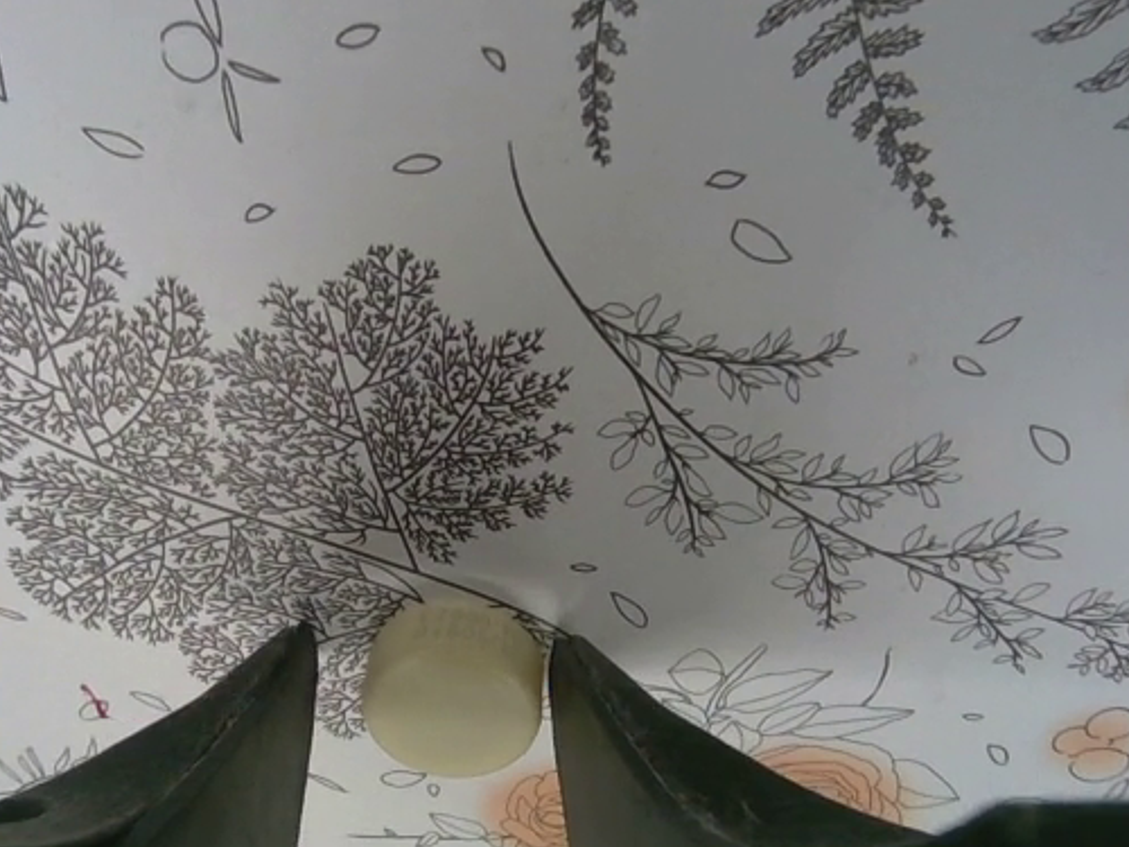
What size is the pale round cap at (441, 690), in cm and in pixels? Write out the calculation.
Physical size ≈ 2.8 cm
Edges: (364, 690), (540, 690)
Apparent size = 540 − 364 = 176 px
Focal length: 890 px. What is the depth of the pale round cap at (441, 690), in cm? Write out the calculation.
Distance = focal length × physical size ÷ apparent size = 890 × 2.8 ÷ 176 = 14.2 cm
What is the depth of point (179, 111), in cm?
10.8
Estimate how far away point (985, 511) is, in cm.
12.8
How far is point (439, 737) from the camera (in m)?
0.145
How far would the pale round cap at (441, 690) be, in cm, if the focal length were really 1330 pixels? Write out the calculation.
Distance = focal length × physical size ÷ apparent size = 1330 × 2.8 ÷ 176 = 21.2 cm
